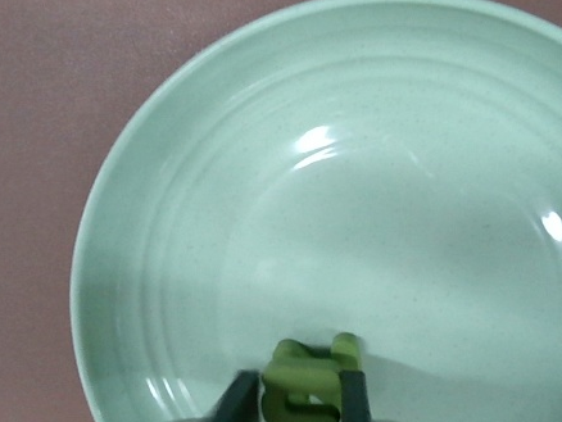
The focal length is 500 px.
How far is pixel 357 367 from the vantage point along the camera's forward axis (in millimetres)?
160

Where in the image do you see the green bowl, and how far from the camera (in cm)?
[453,173], 15.6 cm

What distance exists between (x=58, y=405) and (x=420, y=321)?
14.6 cm

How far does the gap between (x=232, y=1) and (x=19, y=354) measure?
156 millimetres

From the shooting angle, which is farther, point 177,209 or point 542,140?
point 177,209

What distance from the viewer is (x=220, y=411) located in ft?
0.44

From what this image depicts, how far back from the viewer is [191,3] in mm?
171

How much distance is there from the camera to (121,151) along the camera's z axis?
0.508 ft

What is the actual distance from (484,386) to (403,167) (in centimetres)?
8.1

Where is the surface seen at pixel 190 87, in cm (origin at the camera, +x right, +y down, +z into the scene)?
(-2.6, -3.6, 15.2)

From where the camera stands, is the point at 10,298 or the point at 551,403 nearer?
the point at 551,403

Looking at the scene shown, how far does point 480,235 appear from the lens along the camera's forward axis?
0.16m

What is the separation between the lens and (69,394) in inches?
7.91

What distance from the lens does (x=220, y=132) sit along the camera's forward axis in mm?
163

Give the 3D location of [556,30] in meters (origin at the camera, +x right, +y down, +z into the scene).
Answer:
(0.073, -0.048, 0.126)

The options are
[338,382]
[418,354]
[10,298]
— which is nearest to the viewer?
[338,382]

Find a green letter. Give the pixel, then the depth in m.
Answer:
(302, 395), 0.147 m

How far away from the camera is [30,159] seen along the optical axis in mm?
190

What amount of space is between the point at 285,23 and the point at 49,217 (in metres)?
0.11
